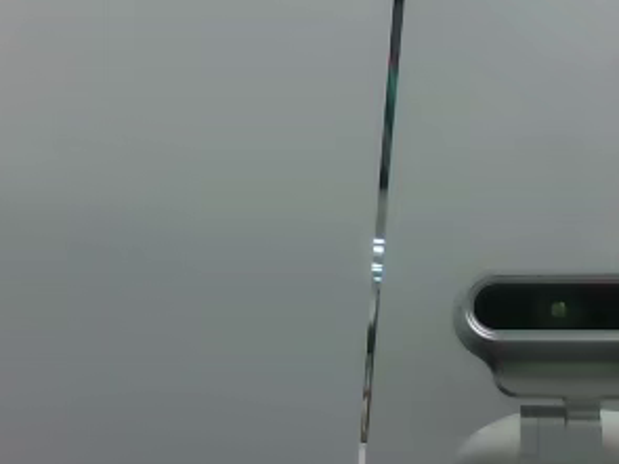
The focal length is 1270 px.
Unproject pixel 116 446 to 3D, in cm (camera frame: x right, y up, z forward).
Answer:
(-13.0, -14.5, 85.8)

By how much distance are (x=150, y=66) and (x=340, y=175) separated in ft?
0.495

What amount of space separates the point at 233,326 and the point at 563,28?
0.984ft

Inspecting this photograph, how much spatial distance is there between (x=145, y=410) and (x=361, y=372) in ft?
0.485

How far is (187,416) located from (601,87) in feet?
1.168

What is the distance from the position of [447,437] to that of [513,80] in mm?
244

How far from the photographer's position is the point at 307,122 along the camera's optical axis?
871 millimetres

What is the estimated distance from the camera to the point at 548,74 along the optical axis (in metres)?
0.883

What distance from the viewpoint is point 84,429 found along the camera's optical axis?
859 mm

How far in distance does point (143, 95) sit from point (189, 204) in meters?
0.082

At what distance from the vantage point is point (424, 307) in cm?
86.8

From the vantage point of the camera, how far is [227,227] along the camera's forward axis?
0.866 meters

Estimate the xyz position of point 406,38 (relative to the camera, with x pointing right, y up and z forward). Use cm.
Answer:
(6.5, 13.1, 87.8)

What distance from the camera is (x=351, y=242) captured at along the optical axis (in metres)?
0.868

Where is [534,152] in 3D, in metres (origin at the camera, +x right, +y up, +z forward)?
(0.150, 0.054, 0.879)

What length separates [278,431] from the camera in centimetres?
86.0

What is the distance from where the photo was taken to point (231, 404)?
86.1 cm

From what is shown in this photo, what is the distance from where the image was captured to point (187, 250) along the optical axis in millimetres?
865
